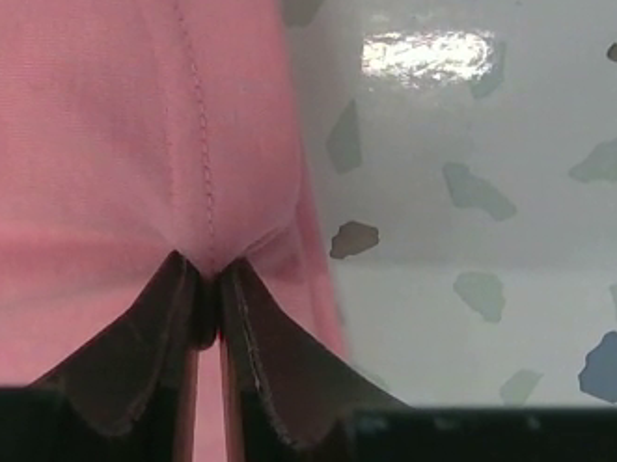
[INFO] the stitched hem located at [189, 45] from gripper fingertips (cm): 4.6
